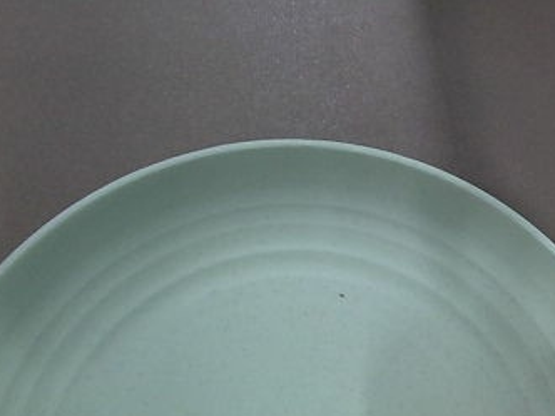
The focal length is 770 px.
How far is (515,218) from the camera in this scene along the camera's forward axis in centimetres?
24.2

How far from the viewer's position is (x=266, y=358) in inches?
9.99

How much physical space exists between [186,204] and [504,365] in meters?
0.12

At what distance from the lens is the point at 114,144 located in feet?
0.90

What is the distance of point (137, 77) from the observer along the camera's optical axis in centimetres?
27.9

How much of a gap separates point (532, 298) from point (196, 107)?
132 millimetres

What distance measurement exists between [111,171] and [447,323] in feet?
0.41

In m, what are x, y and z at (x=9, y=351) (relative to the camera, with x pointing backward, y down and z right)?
(-0.248, 0.045, -0.083)

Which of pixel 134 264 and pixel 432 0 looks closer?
pixel 134 264

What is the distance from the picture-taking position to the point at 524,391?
24.5cm

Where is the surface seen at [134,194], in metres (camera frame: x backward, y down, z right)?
(-0.251, -0.004, -0.045)

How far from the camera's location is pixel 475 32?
0.913ft

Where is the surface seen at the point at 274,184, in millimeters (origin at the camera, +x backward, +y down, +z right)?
(-256, -8, -1)

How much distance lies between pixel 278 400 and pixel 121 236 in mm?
73

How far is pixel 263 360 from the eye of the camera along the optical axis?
25.4 cm

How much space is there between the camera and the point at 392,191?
0.25 meters

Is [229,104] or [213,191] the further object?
[229,104]

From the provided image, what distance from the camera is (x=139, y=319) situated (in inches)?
10.07

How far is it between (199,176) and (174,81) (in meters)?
0.04

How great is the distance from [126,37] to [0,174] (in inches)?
2.51

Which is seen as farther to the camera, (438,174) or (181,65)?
(181,65)
